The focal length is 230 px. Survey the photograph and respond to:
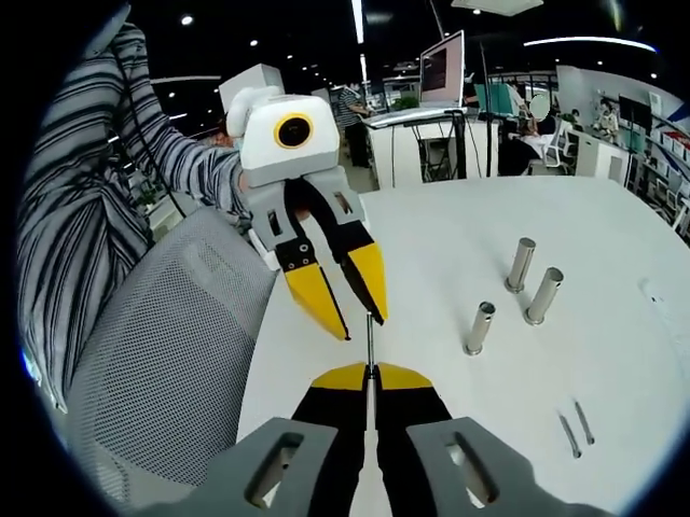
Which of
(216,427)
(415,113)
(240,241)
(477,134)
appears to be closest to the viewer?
(216,427)

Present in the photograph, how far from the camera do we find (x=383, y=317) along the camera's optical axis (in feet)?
0.417

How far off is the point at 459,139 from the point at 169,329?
0.902m

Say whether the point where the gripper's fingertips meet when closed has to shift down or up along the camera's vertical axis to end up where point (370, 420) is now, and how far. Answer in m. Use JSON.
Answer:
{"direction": "down", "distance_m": 0.072}

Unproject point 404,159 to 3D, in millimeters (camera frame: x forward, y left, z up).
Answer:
(1892, -416, 938)

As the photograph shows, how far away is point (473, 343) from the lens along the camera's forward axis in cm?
17.3

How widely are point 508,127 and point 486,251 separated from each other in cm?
262.8

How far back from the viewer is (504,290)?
22.9cm

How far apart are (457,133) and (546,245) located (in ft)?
1.892

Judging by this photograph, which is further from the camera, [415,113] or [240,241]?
[415,113]

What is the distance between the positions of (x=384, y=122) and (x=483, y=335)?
1.659 feet

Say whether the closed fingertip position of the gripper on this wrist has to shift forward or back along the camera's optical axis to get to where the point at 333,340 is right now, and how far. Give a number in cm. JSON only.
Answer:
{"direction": "forward", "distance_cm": 10.4}

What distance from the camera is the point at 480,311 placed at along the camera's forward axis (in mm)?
151

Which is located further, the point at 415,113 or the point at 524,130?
the point at 524,130

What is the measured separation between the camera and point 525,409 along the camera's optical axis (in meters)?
0.124

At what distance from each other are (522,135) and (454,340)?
262.4 cm

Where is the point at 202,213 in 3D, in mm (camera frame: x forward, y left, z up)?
(276, 233, 74)

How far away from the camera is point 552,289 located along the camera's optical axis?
151mm

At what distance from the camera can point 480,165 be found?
68.02 inches

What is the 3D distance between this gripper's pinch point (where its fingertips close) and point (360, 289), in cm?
4.8

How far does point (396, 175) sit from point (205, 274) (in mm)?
2029

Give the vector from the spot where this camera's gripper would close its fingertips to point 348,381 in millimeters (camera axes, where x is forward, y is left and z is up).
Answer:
(-35, 8, 10)

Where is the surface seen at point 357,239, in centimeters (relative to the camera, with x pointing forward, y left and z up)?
(14.5, 0.1, 1.5)

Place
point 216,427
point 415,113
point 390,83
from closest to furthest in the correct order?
point 216,427 → point 415,113 → point 390,83

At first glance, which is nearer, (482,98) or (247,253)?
(247,253)

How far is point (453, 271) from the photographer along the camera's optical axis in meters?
0.272

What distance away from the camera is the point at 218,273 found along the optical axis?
267mm
